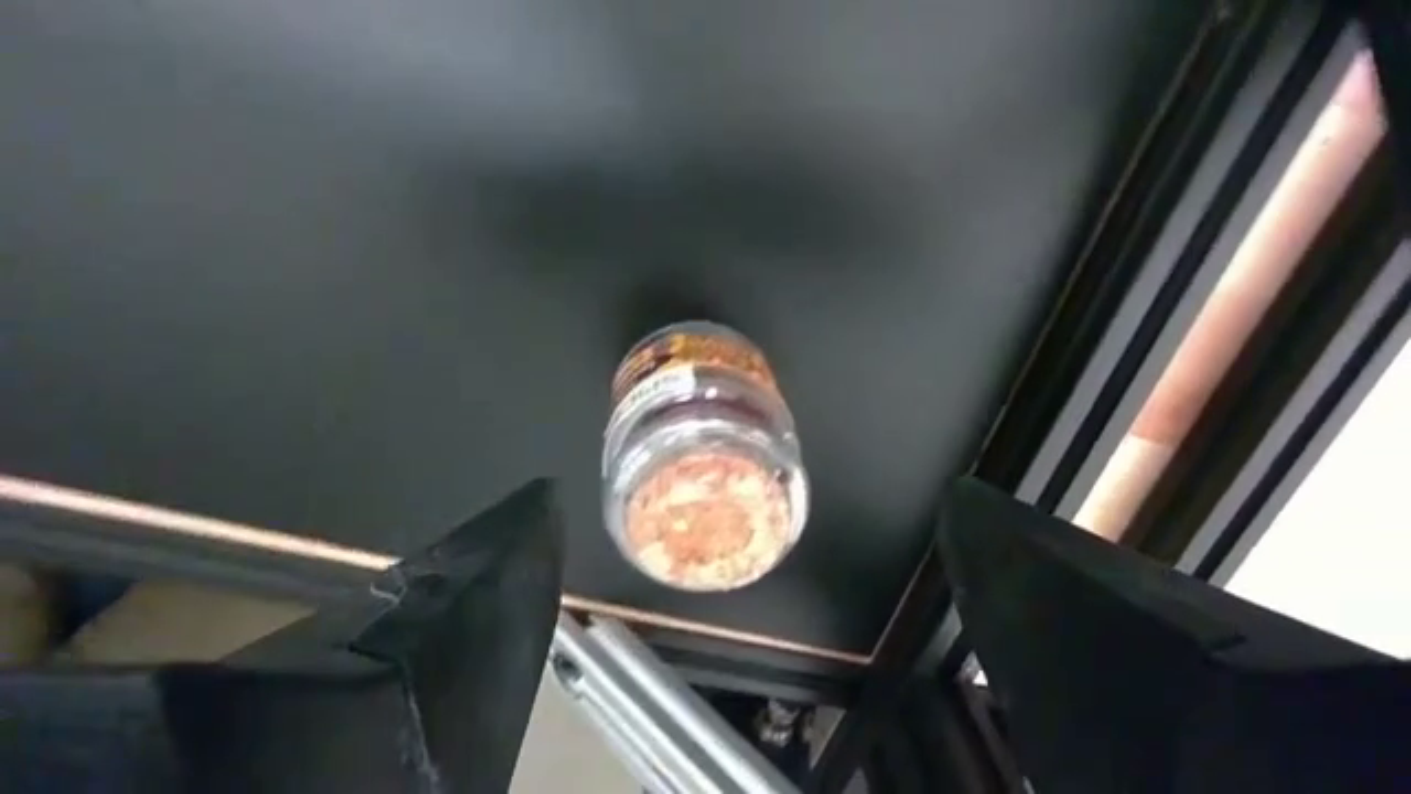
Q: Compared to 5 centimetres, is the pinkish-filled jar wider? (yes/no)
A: no
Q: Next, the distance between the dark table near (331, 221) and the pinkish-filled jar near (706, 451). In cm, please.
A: about 11.2 centimetres
